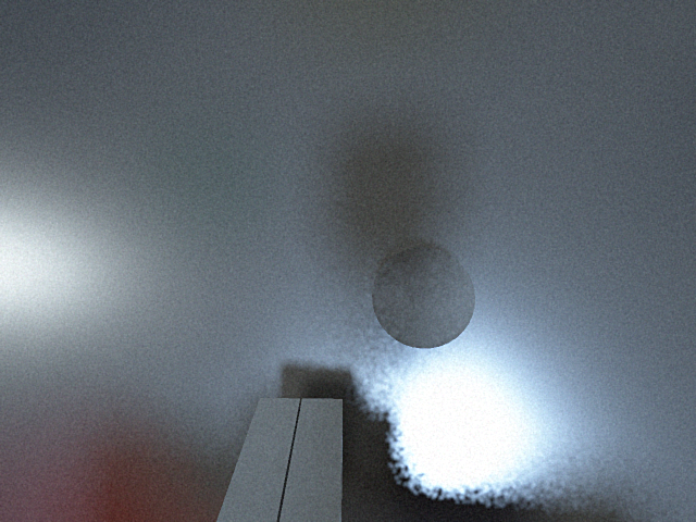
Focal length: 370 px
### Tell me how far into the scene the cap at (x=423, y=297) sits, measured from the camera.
Roughly 8.2 cm

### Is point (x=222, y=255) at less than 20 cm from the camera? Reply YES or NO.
YES

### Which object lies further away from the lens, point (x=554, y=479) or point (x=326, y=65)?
Point (x=326, y=65)

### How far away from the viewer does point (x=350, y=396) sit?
Roughly 9.5 cm

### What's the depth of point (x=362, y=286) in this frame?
Roughly 10.0 cm

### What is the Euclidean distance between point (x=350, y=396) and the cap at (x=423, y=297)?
Roughly 3.4 cm

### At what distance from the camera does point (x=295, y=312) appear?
Roughly 10.1 cm

